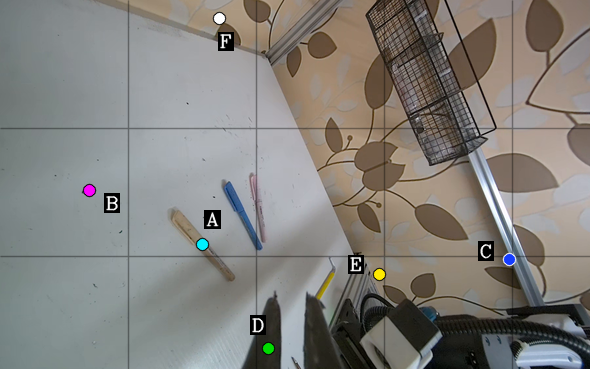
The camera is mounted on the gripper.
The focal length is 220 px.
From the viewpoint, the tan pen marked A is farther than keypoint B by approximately eight centimetres.
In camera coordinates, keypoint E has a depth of eighty centimetres.
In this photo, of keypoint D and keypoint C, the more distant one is keypoint C.
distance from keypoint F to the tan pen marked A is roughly fifty centimetres
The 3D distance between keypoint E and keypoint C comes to thirty-six centimetres.
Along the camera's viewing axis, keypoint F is fifty-three centimetres out.
